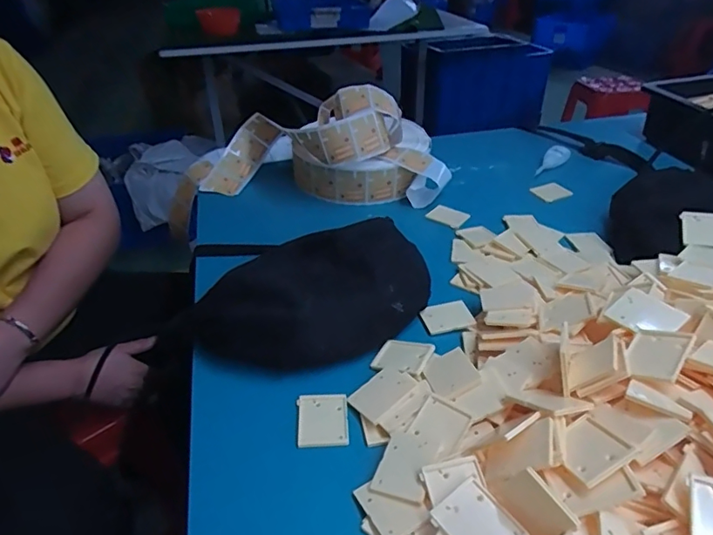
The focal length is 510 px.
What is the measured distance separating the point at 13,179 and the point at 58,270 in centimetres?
17.0

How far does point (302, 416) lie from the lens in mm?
431

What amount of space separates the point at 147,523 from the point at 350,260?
61.9 cm

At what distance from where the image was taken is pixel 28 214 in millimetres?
602

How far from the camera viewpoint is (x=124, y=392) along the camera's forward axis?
713mm

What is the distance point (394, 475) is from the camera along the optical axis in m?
0.374

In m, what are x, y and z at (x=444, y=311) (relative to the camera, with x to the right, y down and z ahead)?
(0.095, 0.047, 0.544)

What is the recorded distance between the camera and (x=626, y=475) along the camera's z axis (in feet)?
1.036

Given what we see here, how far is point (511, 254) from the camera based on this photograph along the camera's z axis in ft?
2.069

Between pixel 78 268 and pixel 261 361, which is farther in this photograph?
pixel 78 268

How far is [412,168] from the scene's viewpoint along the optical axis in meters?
0.731

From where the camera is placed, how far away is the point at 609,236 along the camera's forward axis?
68.8 cm

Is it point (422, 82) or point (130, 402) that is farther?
point (422, 82)

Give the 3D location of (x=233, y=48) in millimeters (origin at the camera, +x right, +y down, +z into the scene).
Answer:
(-393, -698, 1621)

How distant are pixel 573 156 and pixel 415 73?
164.4 centimetres

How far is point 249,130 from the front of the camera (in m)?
0.815

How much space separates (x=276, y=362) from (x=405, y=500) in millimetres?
164

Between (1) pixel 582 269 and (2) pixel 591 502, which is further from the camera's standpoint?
(1) pixel 582 269

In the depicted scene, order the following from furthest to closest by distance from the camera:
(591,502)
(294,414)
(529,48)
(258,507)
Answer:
(529,48)
(294,414)
(258,507)
(591,502)

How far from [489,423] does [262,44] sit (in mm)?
1587

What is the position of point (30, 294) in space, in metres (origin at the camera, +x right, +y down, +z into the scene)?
(-0.458, 0.039, 0.716)

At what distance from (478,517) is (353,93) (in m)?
0.580

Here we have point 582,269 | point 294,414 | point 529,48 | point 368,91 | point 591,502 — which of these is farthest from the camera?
point 529,48
